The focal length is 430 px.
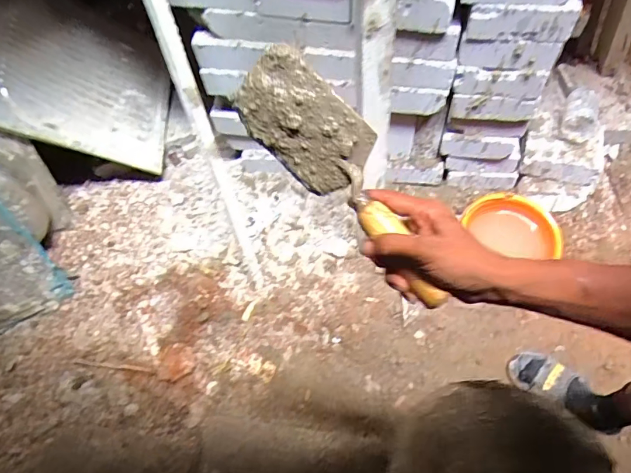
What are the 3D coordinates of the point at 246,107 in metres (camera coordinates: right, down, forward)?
(-0.068, -0.130, 0.440)

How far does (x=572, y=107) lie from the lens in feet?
3.804

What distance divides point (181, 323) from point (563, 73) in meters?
1.493

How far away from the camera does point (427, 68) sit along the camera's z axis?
971 mm

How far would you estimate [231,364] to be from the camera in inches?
46.74

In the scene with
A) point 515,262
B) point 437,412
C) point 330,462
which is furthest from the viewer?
point 330,462

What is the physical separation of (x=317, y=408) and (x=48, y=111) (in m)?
1.055

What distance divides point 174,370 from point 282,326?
0.301 metres

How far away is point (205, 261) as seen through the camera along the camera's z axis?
1.312 m

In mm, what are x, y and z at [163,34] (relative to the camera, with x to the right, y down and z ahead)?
(-302, -406, 891)

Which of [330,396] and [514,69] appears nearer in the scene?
[514,69]

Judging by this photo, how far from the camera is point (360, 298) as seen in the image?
1.230 meters

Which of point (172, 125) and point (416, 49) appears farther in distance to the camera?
point (172, 125)

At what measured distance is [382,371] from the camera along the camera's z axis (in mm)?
1156

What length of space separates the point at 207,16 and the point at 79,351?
0.925 meters

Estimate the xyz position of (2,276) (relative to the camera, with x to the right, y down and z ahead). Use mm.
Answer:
(-830, 107, 1213)

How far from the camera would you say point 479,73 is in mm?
965

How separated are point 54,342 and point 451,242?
1.254m

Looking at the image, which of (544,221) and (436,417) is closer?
(436,417)

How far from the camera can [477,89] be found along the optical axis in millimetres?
1002

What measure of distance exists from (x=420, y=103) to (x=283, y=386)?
0.802 meters

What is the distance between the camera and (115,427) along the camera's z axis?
44.10 inches

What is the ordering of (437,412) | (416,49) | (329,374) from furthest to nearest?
1. (329,374)
2. (416,49)
3. (437,412)
